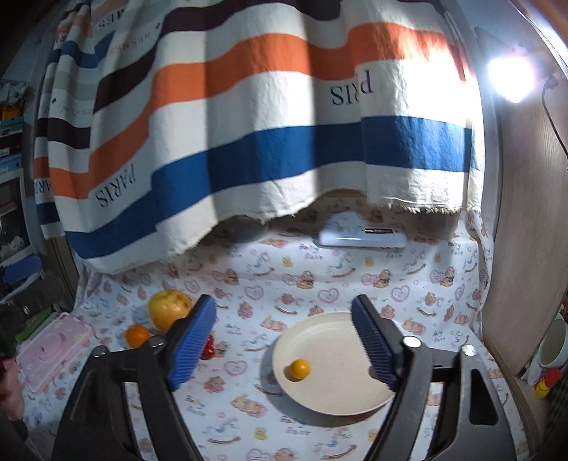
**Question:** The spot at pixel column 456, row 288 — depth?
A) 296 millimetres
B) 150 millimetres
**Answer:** A

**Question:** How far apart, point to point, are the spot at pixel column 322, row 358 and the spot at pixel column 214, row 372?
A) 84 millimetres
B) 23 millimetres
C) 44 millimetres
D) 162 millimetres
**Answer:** D

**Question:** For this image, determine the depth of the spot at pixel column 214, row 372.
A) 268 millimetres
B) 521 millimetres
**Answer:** A

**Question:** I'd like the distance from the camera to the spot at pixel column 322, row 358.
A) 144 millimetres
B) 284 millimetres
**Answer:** B

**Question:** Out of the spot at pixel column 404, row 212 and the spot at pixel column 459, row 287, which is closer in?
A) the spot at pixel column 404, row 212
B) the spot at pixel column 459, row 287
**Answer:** B

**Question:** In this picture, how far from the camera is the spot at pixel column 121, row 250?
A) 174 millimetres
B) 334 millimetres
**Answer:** B

